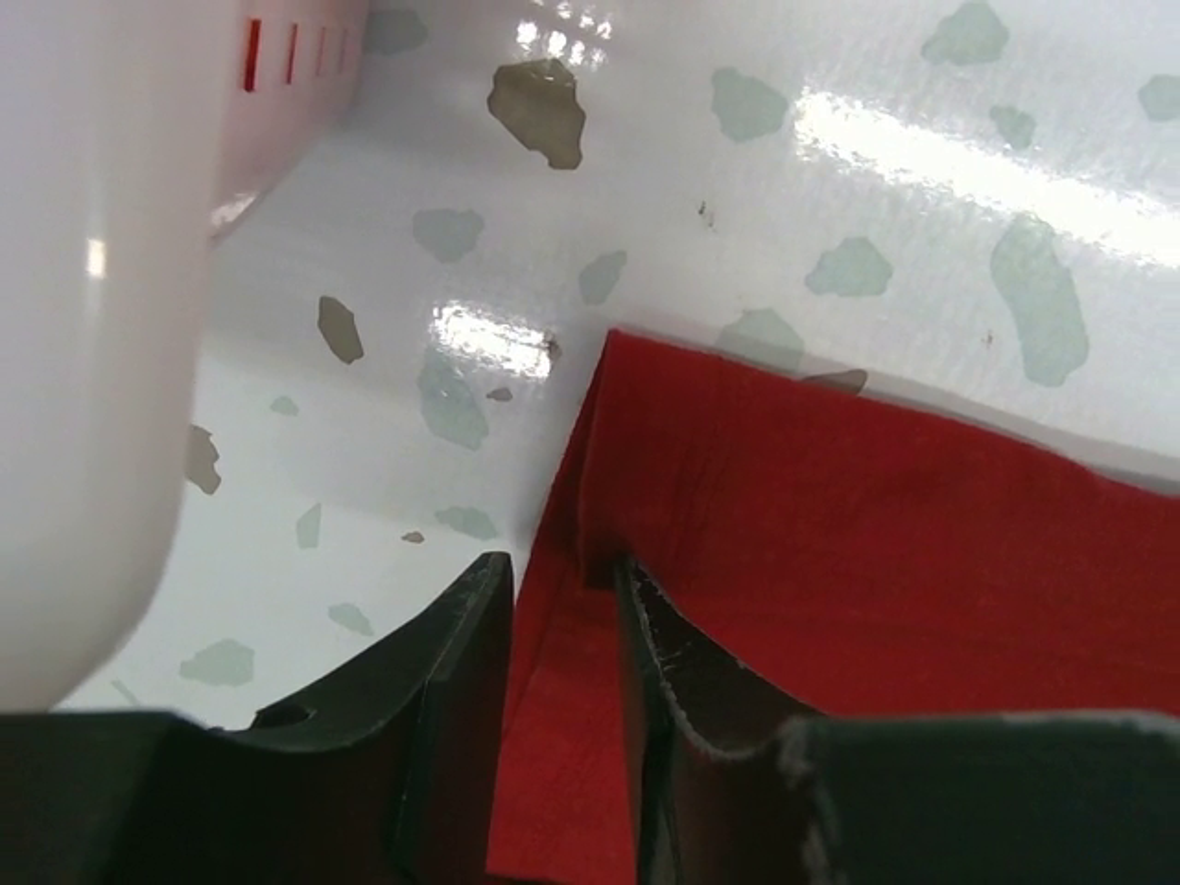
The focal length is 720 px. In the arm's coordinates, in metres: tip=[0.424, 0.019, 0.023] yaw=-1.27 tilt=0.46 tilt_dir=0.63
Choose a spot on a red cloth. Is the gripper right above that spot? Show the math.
Red cloth: pixel (895, 561)
Spot straight below the gripper: (568, 550)
Offset right in the picture ≈ 0.068 m
Offset up in the picture ≈ 0.003 m
Picture right, in the arm's axes = (cos(yaw), sin(yaw)) = (cos(-1.27), sin(-1.27)) = (0.296, -0.955)
Picture up, in the arm's axes = (-sin(yaw), cos(yaw)) = (0.955, 0.296)
Move = offset right × picture right + offset up × picture up = 0.068 × (0.296, -0.955) + 0.003 × (0.955, 0.296) = (0.023, -0.064) m
Target = tip + move = (0.424, 0.019) + (0.023, -0.064) = (0.447, -0.045) m
Distance to move = √(0.023² + (-0.064)²) = 0.068 m
Lined up (within 0.02 m)? 0.068 ≥ 0.02, so no
